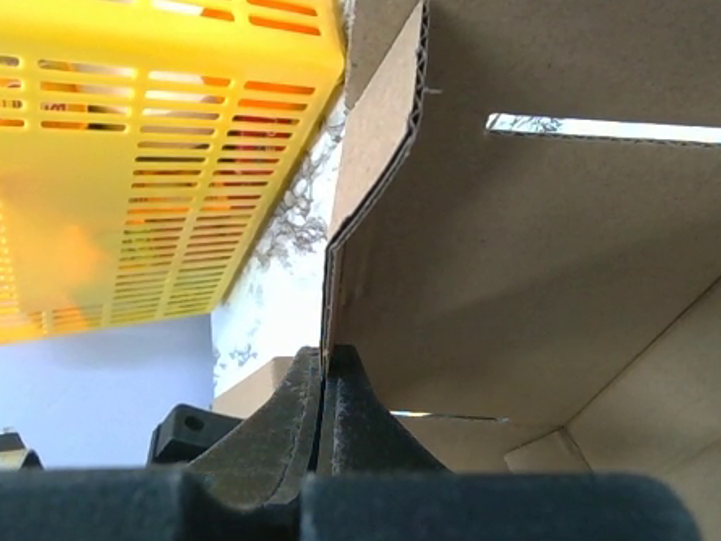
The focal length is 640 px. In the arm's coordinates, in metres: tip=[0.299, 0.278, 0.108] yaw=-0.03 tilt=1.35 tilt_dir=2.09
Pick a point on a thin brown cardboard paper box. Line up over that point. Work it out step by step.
Thin brown cardboard paper box: at (516, 276)
Spot straight below the gripper: (539, 358)
Offset right in the picture: about 0.020 m, after correcting for the viewing angle (in raw pixels, the point is left of the landing spot)
Offset up in the picture: about 0.019 m
Picture right, in the arm's axes = (cos(yaw), sin(yaw)) = (cos(-0.03), sin(-0.03)) = (1.000, -0.030)
Picture up, in the arm's axes = (-sin(yaw), cos(yaw)) = (0.030, 1.000)
Move = offset right * picture right + offset up * picture up = 0.020 * (1.000, -0.030) + 0.019 * (0.030, 1.000) = (0.021, 0.018) m
Target = tip + move = (0.299, 0.278) + (0.021, 0.018) = (0.320, 0.296) m
Length of the move = sqrt(0.021^2 + 0.018^2) = 0.028 m
Already lined up (within 0.02 m)? 0.028 >= 0.02, so no
